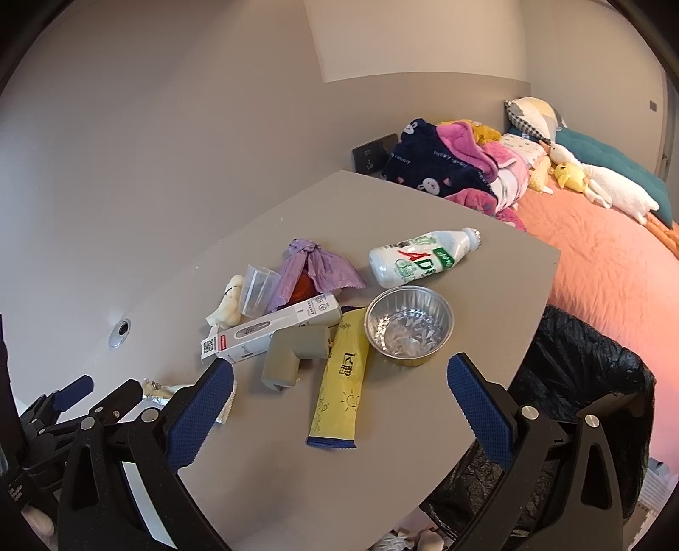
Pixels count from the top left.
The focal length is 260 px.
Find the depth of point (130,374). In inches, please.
10.8 inches
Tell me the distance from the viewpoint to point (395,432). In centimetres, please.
19.5 centimetres
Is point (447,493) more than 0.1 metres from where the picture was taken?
yes
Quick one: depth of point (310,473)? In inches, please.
7.1 inches
